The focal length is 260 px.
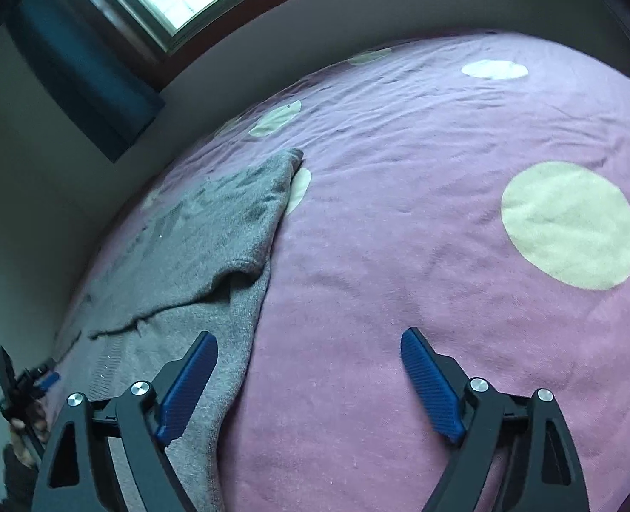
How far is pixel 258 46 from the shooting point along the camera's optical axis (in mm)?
529

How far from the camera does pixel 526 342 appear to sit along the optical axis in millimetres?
81

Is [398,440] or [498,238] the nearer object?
[398,440]

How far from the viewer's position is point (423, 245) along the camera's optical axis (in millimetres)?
140

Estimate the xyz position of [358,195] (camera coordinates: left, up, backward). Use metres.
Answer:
(-0.033, 0.046, -0.193)

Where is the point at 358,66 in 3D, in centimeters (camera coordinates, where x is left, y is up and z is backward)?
(-9.3, 39.9, -44.3)

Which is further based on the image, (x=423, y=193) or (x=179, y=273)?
(x=179, y=273)

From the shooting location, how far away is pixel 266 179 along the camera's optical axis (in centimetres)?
25.6

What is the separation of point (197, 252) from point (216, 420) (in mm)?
173

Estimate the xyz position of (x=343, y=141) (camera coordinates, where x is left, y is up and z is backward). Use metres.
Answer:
(-0.031, 0.123, -0.261)

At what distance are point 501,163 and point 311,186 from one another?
16.2 cm

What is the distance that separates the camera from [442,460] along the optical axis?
0.070m

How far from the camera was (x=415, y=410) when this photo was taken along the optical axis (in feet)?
0.293

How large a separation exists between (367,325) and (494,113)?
0.777 feet

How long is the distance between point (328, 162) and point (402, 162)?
78mm

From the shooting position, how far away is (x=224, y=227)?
0.806ft

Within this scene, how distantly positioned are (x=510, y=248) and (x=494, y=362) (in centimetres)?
6.1

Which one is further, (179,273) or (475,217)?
(179,273)

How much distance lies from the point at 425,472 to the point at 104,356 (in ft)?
1.222

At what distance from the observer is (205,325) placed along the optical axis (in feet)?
0.565

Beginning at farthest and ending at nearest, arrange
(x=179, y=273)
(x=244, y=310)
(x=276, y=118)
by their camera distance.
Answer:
(x=276, y=118) > (x=179, y=273) > (x=244, y=310)

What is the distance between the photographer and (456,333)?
4.04 inches

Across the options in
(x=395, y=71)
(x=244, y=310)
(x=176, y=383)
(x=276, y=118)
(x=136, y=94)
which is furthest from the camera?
(x=136, y=94)
